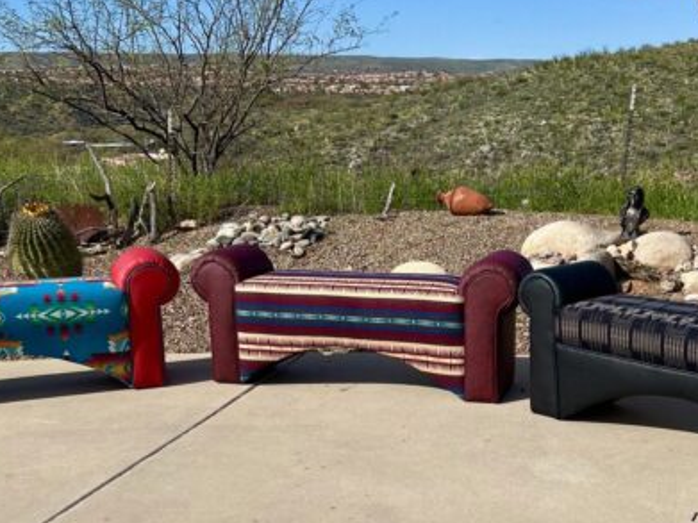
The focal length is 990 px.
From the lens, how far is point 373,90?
5809 centimetres

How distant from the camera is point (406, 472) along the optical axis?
4.26 meters

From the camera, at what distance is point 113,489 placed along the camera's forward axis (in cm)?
419

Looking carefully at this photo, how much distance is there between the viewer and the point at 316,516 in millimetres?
3841

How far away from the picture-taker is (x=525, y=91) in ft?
105

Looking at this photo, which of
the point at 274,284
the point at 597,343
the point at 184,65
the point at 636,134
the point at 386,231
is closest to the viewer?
the point at 597,343

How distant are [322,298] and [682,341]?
6.40 feet

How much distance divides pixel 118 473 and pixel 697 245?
6.15 m

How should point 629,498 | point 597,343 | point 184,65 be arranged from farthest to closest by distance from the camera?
point 184,65, point 597,343, point 629,498

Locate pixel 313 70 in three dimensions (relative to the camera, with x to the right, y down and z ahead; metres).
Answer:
(-0.52, -2.81, 14.52)

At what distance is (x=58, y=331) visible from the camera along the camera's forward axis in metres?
5.38

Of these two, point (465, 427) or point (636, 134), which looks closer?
point (465, 427)

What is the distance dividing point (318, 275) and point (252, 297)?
40 cm

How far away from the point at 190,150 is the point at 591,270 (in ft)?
31.1

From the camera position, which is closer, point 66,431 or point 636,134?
point 66,431

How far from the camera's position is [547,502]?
3.89 m

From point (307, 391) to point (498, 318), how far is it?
47.1 inches

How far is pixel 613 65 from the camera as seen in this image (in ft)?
110

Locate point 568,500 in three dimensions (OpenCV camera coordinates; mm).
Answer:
(876, 954, 3908)

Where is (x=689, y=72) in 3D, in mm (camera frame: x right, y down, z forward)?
(11165, -6197, 31867)

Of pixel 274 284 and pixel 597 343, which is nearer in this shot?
pixel 597 343

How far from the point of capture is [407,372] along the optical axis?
19.3 feet

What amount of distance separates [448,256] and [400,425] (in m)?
4.16
